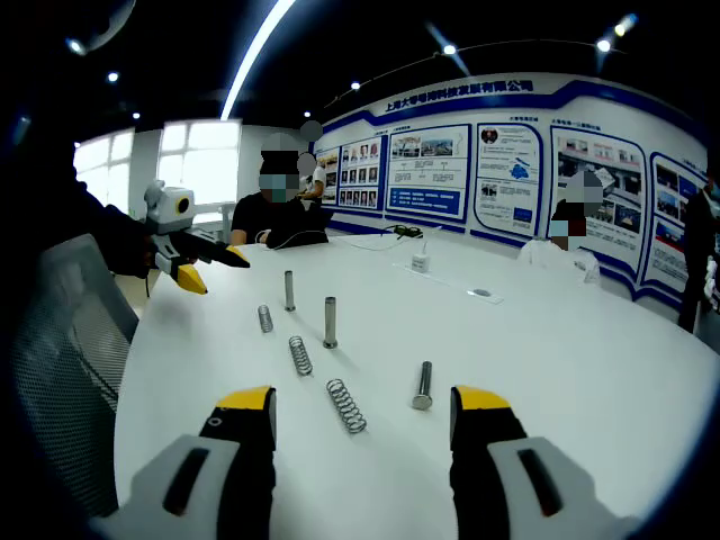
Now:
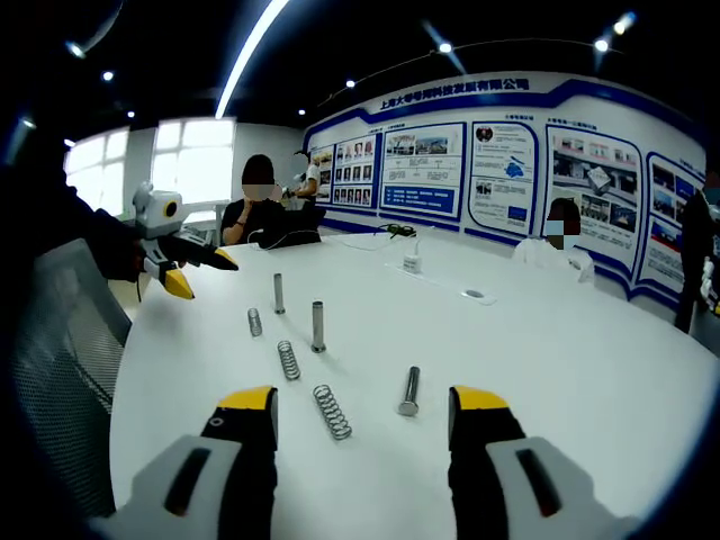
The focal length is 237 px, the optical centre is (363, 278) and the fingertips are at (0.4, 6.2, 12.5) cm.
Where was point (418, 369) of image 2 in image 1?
[431, 363]
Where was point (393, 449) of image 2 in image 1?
[406, 443]
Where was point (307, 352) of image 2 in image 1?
[319, 348]
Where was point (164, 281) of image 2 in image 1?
[176, 276]
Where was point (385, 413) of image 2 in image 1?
[396, 408]
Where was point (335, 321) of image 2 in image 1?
[346, 318]
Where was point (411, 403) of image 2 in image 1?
[424, 396]
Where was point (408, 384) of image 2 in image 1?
[421, 378]
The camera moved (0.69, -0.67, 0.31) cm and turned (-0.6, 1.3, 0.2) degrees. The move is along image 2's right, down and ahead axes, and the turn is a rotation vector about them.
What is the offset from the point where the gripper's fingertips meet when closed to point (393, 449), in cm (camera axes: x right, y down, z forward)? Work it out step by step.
In image 1: (406, 443)
Lens distortion: too large to triangulate
Depth: about 14.0 cm
Right of the camera: about 2.1 cm
Down from the camera: about 12.6 cm
From the fingertips = (right, down, depth) - fingertips = (2.1, 12.6, 14.0) - (0.4, 6.2, 12.5) = (1.7, 6.4, 1.5) cm
Between the fingers? no
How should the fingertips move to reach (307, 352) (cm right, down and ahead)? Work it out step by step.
In image 1: (319, 348)
Lens distortion: small
With the camera's turn undone = (319, 348) rotated by (0.6, -1.3, -0.2) degrees = (314, 346)
Disparity in x = 314 - 307 = 7 px, too small to triangulate
Depth: about 24.8 cm
Right of the camera: about -6.2 cm
Down from the camera: about 8.3 cm
From the fingertips = (right, down, depth) - fingertips = (-6.2, 8.3, 24.8) - (0.4, 6.2, 12.5) = (-6.6, 2.1, 12.3) cm
Between the fingers? no
